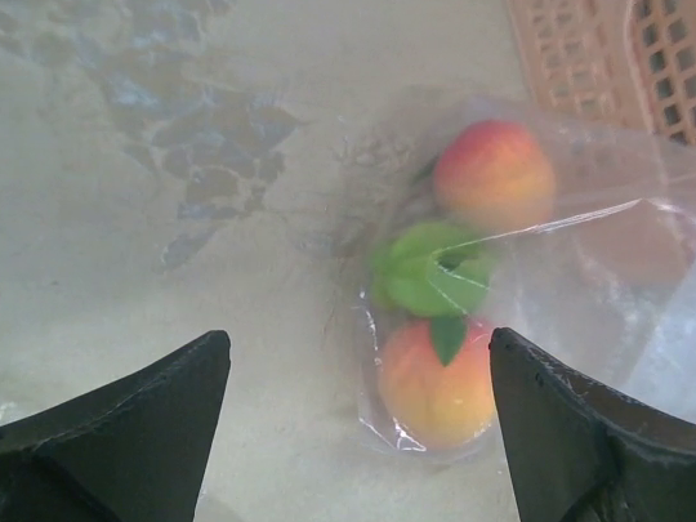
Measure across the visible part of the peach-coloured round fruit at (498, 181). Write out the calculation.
Actual size ≈ 6.1 cm
Edges: (462, 218), (536, 144)
Apparent size = √((536 − 462)² + (218 − 144)²) = 105 px
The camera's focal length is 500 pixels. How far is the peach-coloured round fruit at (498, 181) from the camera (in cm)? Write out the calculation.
Depth = focal length × actual size ÷ apparent size = 500 × 6.1 ÷ 105 = 29.0 cm
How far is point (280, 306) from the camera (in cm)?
29.5
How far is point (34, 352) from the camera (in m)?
0.247
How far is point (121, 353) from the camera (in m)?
0.262
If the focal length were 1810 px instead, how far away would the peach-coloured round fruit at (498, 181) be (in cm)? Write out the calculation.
Depth = focal length × actual size ÷ apparent size = 1810 × 6.1 ÷ 105 = 105.2 cm
